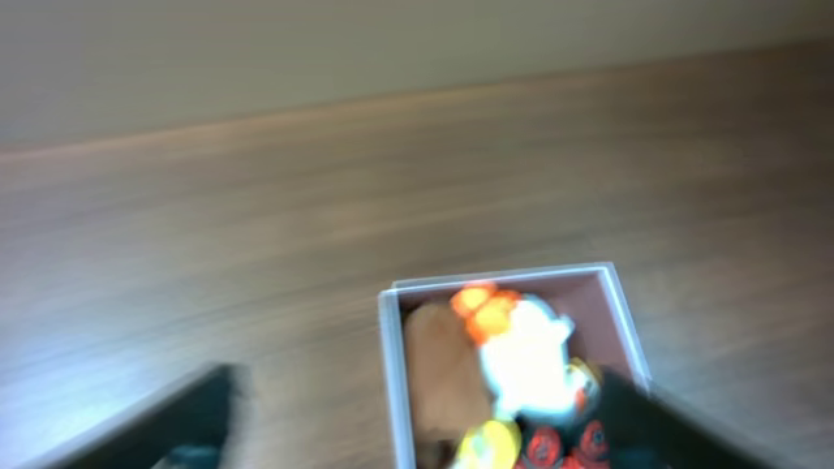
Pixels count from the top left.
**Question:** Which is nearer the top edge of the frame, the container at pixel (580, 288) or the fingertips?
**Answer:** the container at pixel (580, 288)

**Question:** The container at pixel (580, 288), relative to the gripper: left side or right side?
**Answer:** right

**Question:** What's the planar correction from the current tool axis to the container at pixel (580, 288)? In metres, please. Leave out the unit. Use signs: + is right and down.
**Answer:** (0.147, 0.139)

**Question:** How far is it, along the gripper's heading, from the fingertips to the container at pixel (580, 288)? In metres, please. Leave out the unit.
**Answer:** 0.251

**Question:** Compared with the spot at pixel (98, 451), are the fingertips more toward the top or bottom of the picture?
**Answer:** top

